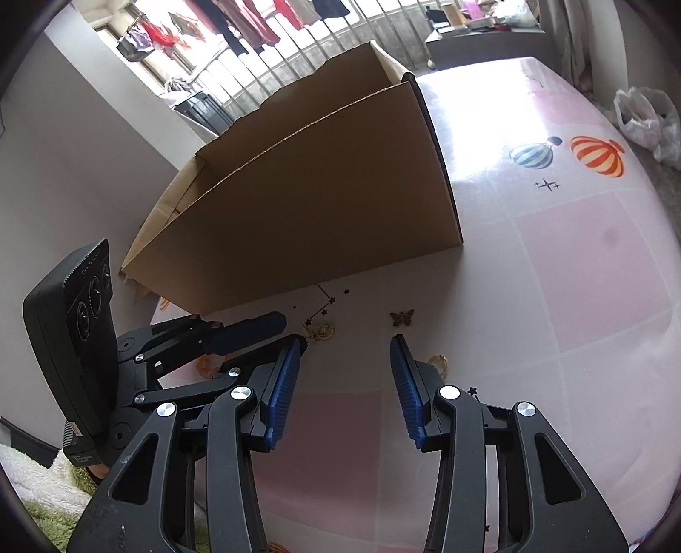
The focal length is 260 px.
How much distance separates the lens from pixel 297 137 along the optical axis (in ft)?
0.319

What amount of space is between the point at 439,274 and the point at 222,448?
0.147m

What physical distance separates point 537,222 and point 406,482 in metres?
0.174

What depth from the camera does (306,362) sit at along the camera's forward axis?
0.173 meters

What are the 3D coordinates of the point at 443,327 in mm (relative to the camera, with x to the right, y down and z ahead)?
(54, 27, 140)

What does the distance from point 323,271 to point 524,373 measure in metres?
0.147

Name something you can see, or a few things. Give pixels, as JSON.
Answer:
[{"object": "gold ring", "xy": [440, 362]}, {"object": "bench", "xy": [573, 264]}]

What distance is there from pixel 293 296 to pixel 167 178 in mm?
1150

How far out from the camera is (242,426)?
0.212 feet

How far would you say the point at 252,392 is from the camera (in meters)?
0.076

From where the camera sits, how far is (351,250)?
16.8 cm

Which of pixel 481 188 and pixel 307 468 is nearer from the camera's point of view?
pixel 307 468

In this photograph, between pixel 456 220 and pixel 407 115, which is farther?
pixel 456 220

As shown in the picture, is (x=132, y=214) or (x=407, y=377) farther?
(x=132, y=214)

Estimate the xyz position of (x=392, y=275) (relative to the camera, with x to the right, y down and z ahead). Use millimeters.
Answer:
(30, -3, 174)

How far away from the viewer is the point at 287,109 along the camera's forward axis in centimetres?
26.9

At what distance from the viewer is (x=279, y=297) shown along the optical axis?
0.219 m

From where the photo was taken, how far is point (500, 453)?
0.059 metres
